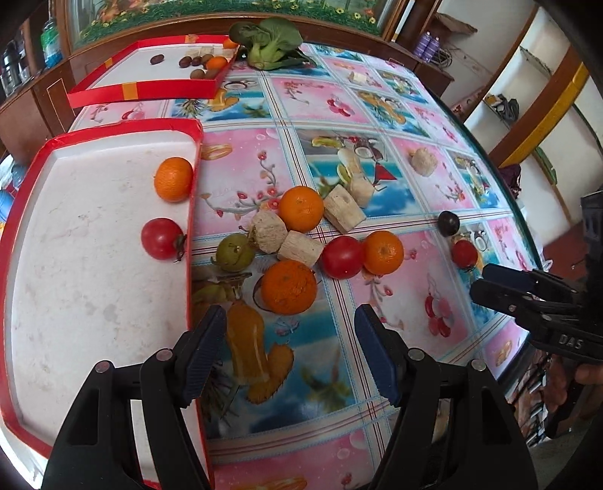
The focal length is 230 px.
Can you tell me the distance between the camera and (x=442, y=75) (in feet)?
3.280

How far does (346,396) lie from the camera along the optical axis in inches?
5.50

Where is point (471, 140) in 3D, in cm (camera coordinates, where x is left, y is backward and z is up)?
(-46.1, -40.6, 27.2)

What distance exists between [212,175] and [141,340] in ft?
0.496

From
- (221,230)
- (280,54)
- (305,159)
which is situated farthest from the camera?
(280,54)

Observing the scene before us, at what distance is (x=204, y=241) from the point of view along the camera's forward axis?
171 mm

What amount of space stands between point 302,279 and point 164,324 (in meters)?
0.098

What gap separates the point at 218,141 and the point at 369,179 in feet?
0.553

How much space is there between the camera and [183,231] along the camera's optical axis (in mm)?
165

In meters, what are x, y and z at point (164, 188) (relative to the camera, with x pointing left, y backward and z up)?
(0.092, -0.150, 0.044)

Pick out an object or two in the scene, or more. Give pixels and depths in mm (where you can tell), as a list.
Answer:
- tomato [162,238]: 135 mm
- leafy green vegetable [270,42]
- green fruit [234,251]: 148 mm

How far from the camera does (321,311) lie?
166 mm

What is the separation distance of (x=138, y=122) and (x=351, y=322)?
0.877 ft

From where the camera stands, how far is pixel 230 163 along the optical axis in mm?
208

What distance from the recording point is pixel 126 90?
0.203 m

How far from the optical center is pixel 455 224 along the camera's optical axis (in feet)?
0.701

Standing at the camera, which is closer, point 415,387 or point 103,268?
point 415,387

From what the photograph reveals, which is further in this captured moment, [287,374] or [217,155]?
[217,155]
